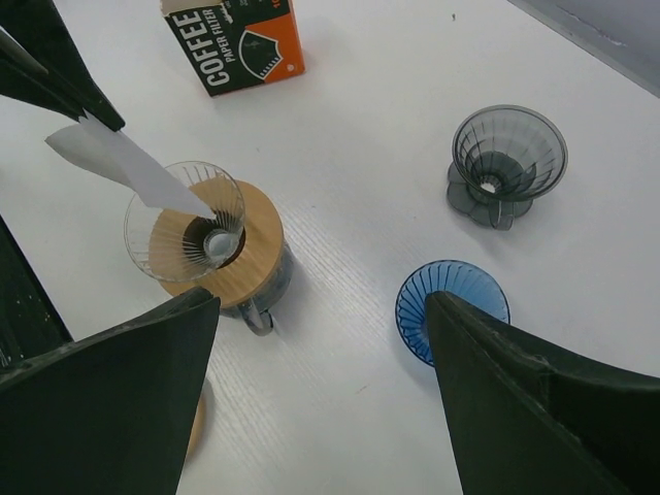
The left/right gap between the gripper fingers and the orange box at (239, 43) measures 10 centimeters to the left.
